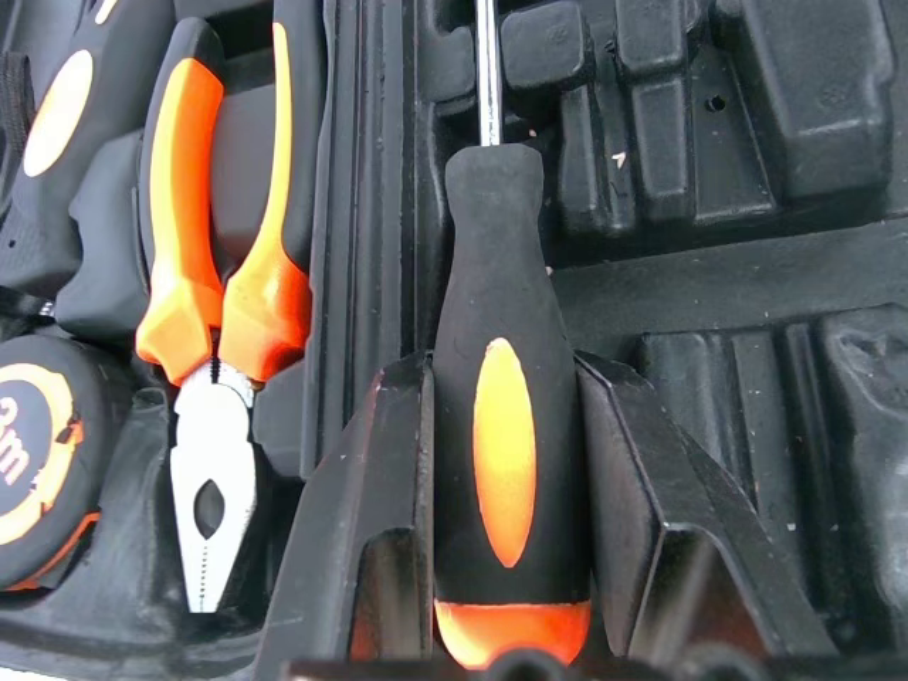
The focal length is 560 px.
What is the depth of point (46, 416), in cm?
13.2
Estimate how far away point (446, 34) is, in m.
0.124
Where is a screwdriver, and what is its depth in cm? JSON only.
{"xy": [505, 426], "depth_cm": 7.6}
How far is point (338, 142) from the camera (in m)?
0.120
